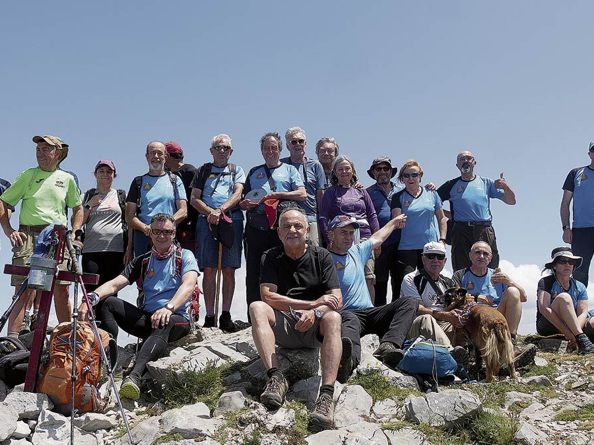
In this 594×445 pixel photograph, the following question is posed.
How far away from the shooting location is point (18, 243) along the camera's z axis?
779 cm

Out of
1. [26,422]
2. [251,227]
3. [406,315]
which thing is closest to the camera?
[26,422]

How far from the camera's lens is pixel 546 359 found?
8593 millimetres

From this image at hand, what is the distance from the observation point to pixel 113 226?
29.0ft

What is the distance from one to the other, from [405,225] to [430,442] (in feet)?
14.4

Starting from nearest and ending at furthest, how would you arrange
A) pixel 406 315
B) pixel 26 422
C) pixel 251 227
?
pixel 26 422, pixel 406 315, pixel 251 227

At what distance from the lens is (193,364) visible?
707 cm

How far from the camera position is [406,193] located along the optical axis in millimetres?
9782

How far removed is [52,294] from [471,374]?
201 inches

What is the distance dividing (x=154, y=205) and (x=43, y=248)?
2.66 metres

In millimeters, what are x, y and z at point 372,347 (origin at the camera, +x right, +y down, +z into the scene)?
(993, 1649, 7819)

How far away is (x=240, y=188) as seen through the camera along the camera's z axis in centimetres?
921

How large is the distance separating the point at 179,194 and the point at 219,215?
0.71 metres

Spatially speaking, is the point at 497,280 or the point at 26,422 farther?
the point at 497,280

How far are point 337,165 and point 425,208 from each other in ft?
5.38

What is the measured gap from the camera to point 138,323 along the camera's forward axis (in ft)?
24.6

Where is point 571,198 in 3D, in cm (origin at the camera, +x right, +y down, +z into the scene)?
(501, -43, 1092)

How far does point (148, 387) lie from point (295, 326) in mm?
1917

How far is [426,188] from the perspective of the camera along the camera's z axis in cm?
1005

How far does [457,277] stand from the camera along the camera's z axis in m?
8.60

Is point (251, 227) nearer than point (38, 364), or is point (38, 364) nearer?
point (38, 364)

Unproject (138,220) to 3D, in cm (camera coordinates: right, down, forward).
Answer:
(-237, -3, 884)

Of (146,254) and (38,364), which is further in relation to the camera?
(146,254)
